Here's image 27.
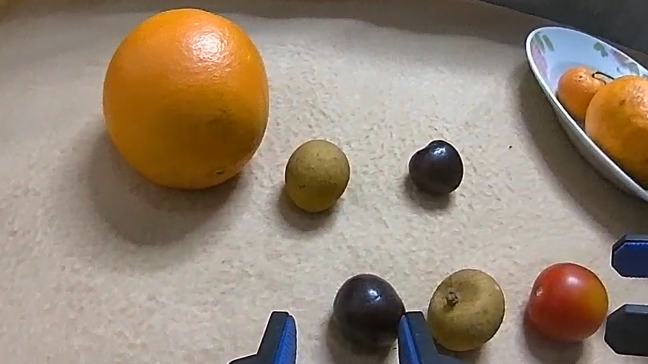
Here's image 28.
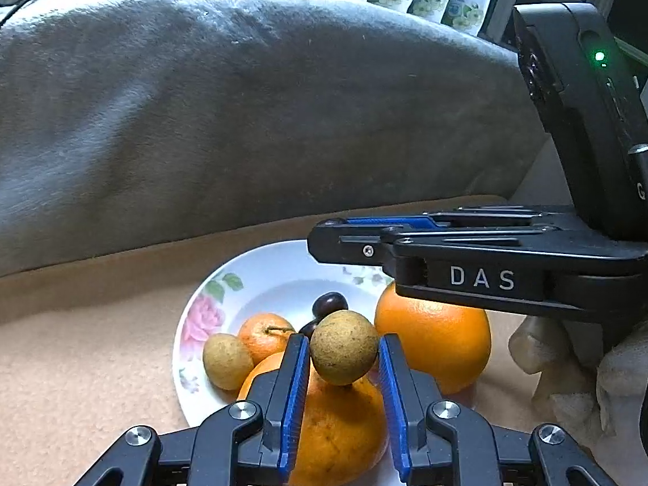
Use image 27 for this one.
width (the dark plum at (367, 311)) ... 0.020m
